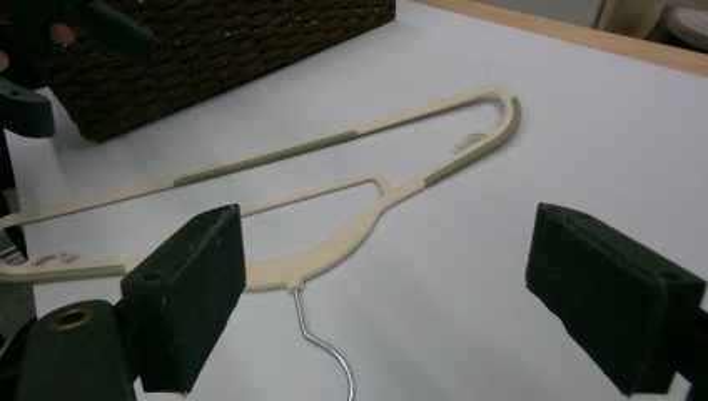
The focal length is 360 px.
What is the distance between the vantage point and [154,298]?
2.49 inches

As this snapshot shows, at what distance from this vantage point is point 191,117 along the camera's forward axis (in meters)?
0.346

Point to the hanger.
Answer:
[334,243]

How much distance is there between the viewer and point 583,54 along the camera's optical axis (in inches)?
13.89

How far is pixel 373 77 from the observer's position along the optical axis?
0.363m

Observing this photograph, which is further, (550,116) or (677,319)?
(550,116)

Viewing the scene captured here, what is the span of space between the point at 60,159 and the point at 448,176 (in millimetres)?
332

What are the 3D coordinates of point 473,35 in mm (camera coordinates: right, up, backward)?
(135, 185, -406)

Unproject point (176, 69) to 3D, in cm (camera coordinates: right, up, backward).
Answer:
(-16.2, 11.9, -32.9)

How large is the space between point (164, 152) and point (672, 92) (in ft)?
1.397

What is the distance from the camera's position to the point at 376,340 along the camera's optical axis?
7.05 inches

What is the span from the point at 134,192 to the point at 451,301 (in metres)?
0.240

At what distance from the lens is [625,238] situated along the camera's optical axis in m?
0.078

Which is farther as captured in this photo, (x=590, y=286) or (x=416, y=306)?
(x=416, y=306)

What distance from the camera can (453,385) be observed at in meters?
0.161

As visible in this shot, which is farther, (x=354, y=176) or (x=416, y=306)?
(x=354, y=176)

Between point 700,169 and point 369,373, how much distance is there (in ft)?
0.816

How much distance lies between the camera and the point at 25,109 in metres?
0.157
